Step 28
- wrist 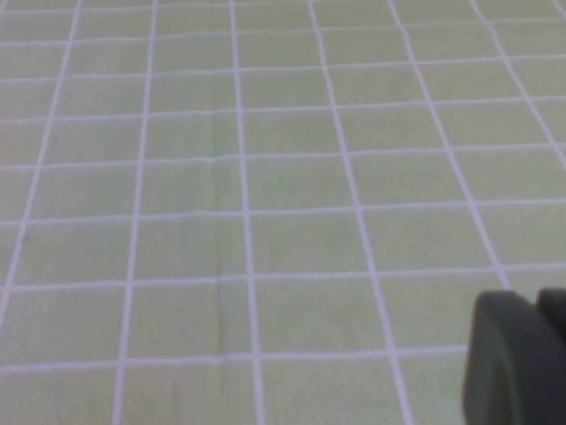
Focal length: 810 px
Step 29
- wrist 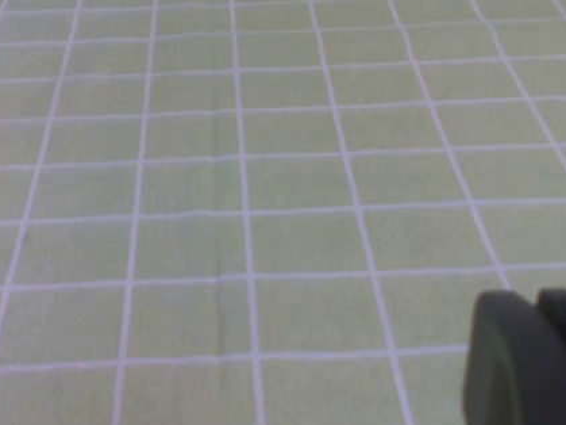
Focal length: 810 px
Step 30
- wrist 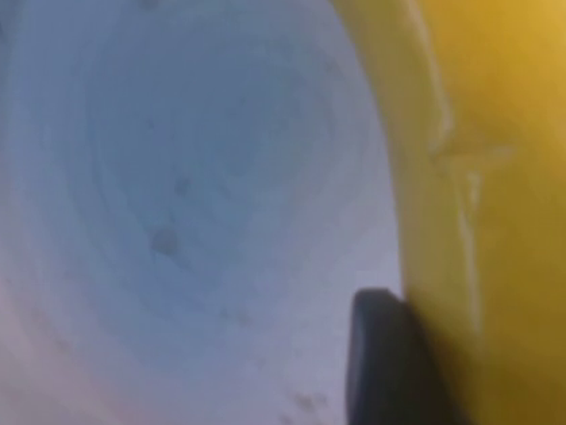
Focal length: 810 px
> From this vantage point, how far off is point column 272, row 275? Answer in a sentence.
It's roughly 20.1 centimetres from the lens.
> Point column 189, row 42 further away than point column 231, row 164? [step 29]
yep
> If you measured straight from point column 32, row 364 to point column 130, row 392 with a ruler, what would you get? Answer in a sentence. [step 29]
They're about 4.1 centimetres apart.
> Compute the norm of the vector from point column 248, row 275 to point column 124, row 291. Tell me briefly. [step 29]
Estimated: 5.3 centimetres.
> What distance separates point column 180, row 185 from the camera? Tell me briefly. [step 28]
39.5 centimetres, roughly.
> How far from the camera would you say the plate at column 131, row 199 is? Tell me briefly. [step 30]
Approximately 20.3 centimetres.
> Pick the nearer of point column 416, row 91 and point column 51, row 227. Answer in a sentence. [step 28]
Point column 51, row 227 is nearer the lens.
